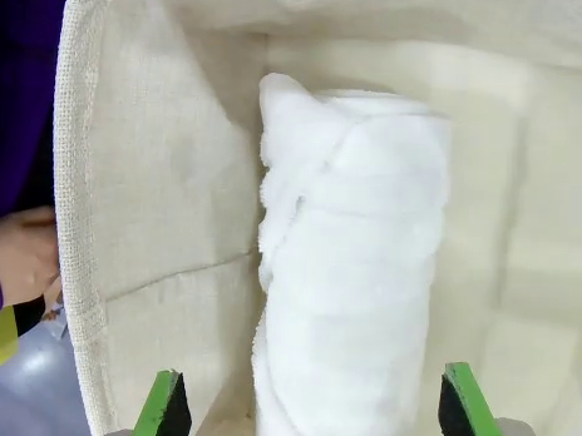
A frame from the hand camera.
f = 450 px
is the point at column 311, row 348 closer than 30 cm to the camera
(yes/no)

yes

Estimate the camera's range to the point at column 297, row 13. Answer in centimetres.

17.5 cm

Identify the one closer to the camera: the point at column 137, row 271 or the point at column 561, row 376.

the point at column 137, row 271

